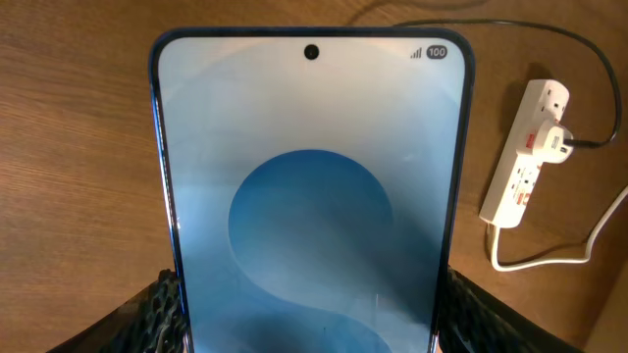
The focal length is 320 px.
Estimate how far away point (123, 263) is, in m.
0.30
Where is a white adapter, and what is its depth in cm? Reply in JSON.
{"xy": [535, 146], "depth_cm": 39.3}
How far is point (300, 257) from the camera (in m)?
0.09
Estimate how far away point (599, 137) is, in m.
0.52
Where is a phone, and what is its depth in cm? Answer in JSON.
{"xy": [310, 116], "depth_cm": 7.6}
